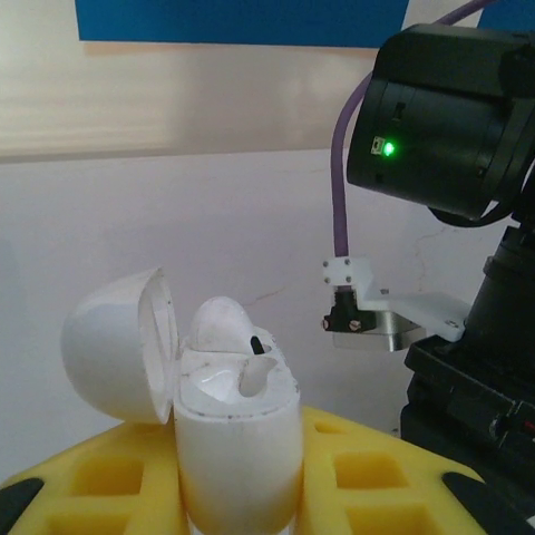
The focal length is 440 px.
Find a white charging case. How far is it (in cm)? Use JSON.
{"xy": [237, 450], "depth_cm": 6.0}
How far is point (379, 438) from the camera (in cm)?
7.2
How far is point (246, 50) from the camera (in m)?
0.55
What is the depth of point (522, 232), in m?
0.17
